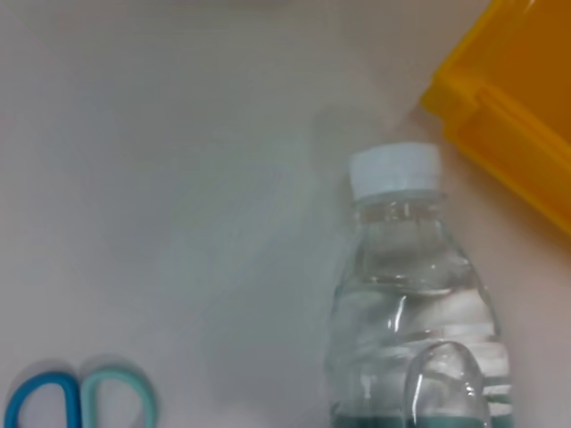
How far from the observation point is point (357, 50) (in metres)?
0.226

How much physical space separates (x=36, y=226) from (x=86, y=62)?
0.068m

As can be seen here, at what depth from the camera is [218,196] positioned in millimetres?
215

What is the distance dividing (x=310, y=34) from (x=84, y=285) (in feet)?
0.444

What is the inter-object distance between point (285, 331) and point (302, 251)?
0.032 metres

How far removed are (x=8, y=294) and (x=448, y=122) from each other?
6.98 inches

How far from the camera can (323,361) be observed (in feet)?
0.689

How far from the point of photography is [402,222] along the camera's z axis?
198 millimetres

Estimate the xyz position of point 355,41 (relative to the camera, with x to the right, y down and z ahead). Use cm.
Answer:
(2.7, -7.3, 22.7)

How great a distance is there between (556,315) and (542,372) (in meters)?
0.023

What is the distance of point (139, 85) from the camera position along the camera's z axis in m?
0.218

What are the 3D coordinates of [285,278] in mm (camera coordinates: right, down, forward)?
(-2, 25, 213)

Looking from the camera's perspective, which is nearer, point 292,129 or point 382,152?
point 382,152

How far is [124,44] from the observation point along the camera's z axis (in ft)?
0.720

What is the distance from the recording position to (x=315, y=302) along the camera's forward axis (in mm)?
212

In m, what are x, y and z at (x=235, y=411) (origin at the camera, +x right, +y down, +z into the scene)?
(-0.021, 0.074, 0.206)

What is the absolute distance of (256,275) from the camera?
0.212 m

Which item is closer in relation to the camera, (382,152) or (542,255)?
(382,152)

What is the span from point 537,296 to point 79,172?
0.188m

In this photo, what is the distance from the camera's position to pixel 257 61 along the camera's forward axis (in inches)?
8.77
